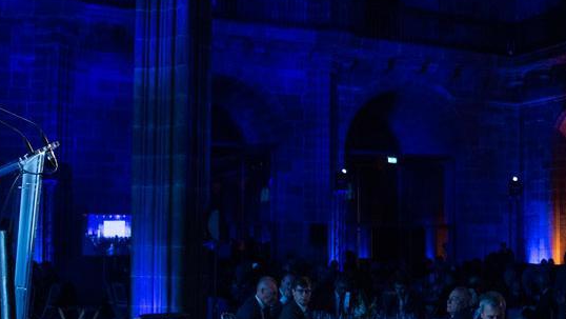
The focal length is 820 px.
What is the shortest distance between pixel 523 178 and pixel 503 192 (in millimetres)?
716

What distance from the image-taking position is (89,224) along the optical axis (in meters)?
18.8

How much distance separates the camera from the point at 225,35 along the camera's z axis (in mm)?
20679

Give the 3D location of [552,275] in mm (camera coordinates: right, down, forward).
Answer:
(4259, 1821, 12565)

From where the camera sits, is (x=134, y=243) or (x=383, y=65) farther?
(x=383, y=65)

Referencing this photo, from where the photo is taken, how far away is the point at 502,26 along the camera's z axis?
2394cm

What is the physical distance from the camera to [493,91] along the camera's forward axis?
2390 centimetres

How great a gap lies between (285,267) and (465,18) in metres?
12.6

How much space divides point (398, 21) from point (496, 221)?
6.44 m

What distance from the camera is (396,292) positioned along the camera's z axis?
11448 mm

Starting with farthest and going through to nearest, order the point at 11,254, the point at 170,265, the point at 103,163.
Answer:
the point at 103,163 → the point at 170,265 → the point at 11,254

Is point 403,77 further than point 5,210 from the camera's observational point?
Yes

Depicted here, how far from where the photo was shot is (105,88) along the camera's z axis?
1963 centimetres

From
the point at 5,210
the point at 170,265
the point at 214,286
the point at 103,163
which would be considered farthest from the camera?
the point at 103,163

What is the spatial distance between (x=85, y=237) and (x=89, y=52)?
14.1 feet

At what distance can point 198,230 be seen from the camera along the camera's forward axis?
10.9 metres

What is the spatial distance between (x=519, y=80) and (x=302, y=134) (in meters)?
7.12

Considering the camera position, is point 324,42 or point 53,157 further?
point 324,42

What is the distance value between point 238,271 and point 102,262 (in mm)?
6312

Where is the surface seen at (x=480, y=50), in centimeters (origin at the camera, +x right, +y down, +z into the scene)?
(565, -312, 2337)

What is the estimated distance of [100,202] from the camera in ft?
63.0

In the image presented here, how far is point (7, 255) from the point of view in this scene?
2065 mm

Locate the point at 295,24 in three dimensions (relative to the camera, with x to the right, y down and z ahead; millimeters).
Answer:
(324, -3362, 20855)
